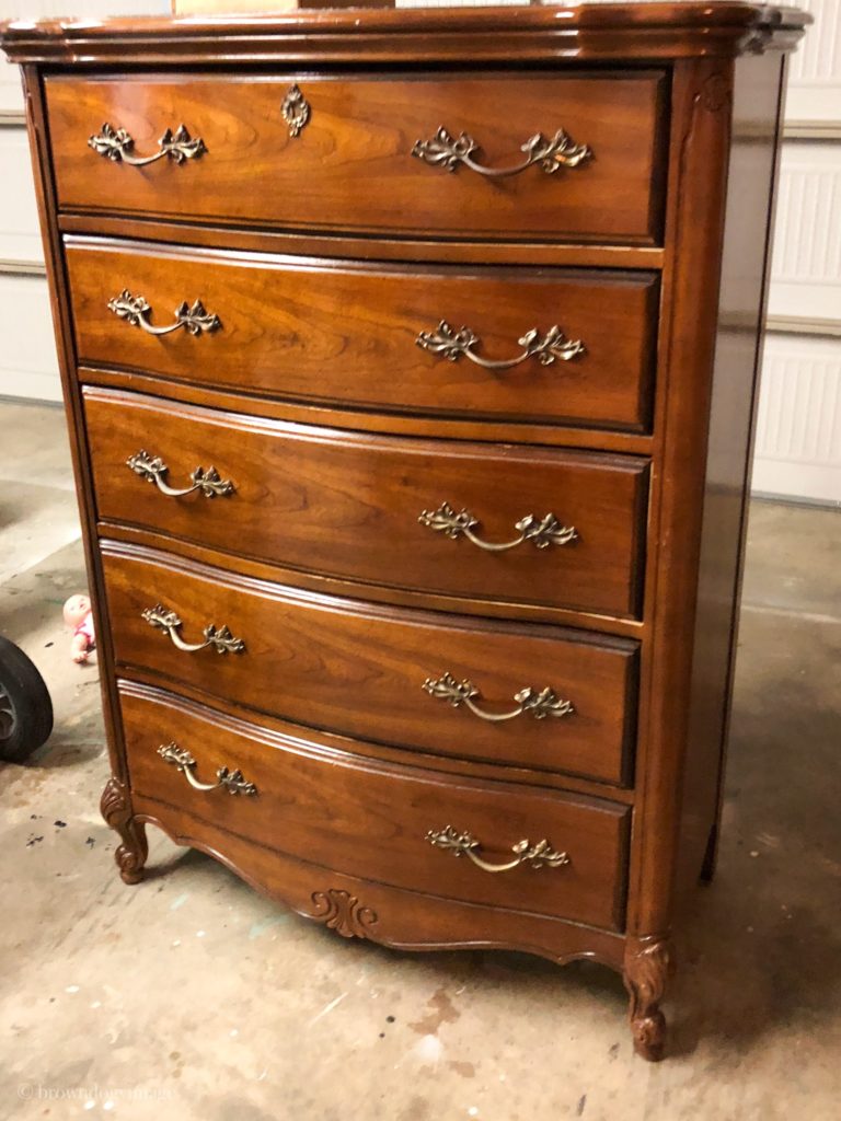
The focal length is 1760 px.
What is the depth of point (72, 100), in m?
2.309
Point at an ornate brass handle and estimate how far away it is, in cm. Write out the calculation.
Position in the image: (532, 151)
Opposite edges: (412, 151), (591, 153)
Span in the image = √((591 - 412)² + (153 - 151)²) = 179 px
Real span ≈ 20.8 cm
Distance from the camera = focal length · real span / span in the image = 1760 · 20.8 / 179 = 204.5 cm
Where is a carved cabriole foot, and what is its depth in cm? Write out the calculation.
Position in the image: (647, 993)
Opposite edges: (646, 937), (651, 1062)
Span in the image = √((651 - 646)² + (1062 - 937)²) = 125 px
Real span ≈ 16.9 cm
Distance from the camera = focal length · real span / span in the image = 1760 · 16.9 / 125 = 238.0 cm
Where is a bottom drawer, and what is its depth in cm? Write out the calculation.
Position in the image: (380, 811)
Opposite edges: (125, 736), (622, 883)
Span in the image = √((622 - 125)² + (883 - 736)²) = 518 px
Real span ≈ 72.2 cm
Distance from the camera = focal length · real span / span in the image = 1760 · 72.2 / 518 = 245.3 cm
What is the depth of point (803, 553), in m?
4.205
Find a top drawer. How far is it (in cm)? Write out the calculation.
Position in the image: (370, 152)
Opposite edges: (56, 143), (657, 161)
Span in the image = √((657 - 56)² + (161 - 143)²) = 601 px
Real span ≈ 72.1 cm
Distance from the camera = focal length · real span / span in the image = 1760 · 72.1 / 601 = 211.1 cm
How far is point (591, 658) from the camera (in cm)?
224.6
